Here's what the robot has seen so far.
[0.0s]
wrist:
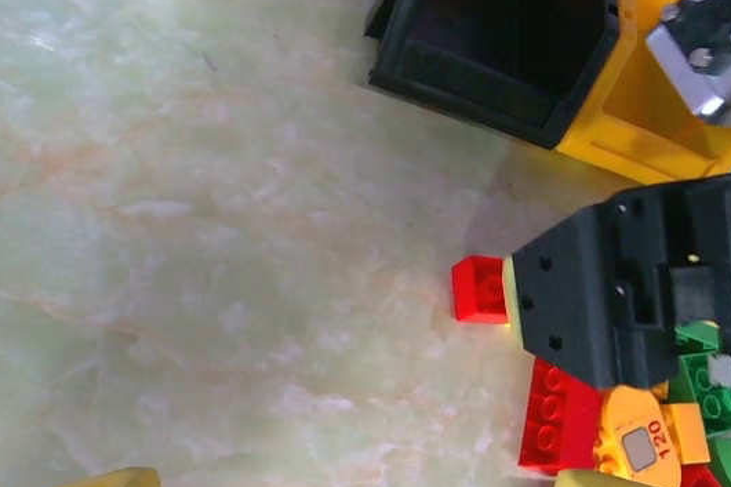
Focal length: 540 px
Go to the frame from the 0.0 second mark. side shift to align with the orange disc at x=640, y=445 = 15 cm to the right
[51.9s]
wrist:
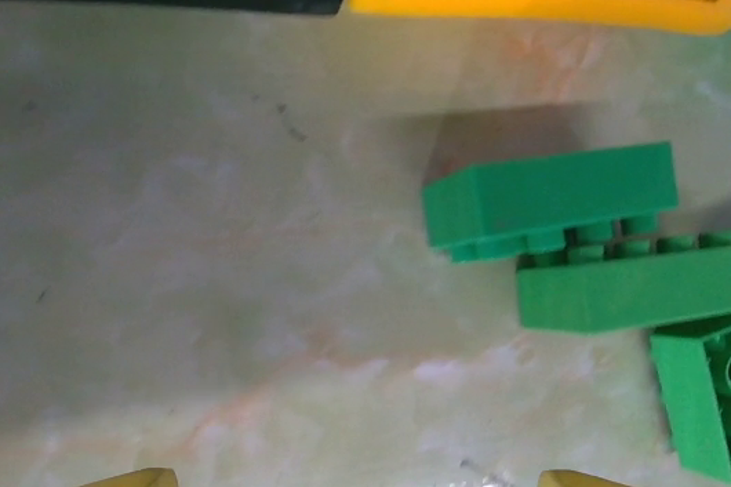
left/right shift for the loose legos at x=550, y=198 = 5 cm to the right
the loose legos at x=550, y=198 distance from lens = 14 cm
